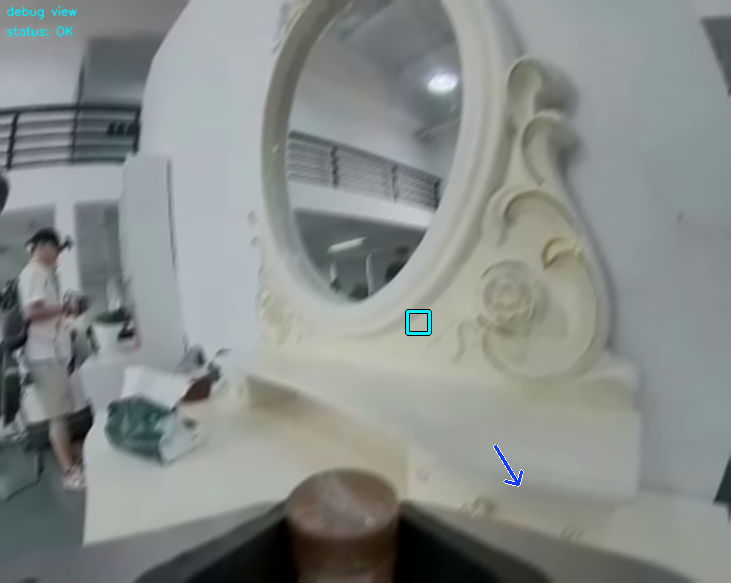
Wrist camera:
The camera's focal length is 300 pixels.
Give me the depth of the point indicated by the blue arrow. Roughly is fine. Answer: 156mm
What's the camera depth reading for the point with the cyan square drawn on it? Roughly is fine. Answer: 358mm
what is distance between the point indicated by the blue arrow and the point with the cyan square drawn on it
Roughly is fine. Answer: 221mm
